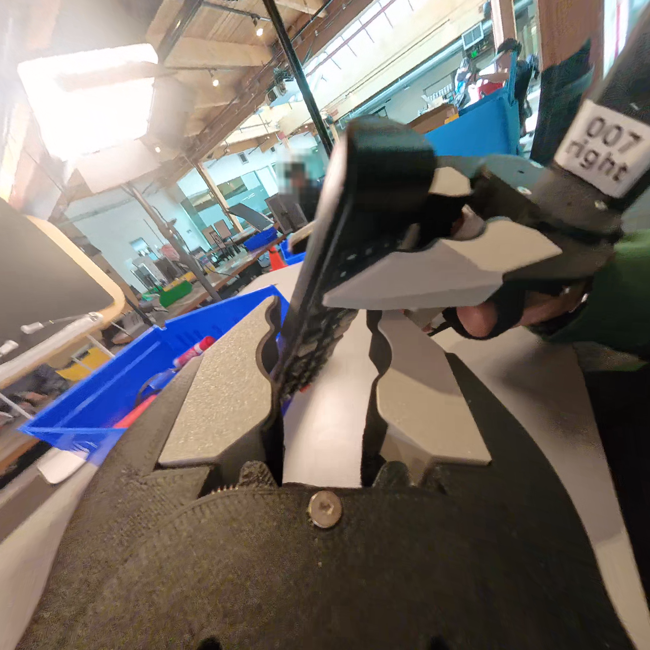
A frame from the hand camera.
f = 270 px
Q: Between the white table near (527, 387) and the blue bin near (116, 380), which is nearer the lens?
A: white table
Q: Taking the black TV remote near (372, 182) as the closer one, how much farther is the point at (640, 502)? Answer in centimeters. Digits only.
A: 5.7
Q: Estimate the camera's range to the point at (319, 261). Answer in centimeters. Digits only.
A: 8.7
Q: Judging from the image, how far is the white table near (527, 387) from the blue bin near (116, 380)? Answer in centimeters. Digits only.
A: 51.0
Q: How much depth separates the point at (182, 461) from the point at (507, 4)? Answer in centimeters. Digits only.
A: 368.6
